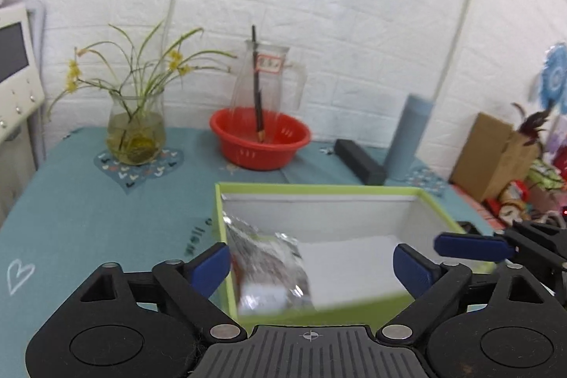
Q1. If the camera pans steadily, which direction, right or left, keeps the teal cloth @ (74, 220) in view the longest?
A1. Left.

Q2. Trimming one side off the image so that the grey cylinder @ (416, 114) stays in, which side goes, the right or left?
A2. Left.

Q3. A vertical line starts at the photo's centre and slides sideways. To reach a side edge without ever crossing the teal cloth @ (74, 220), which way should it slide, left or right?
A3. Right.

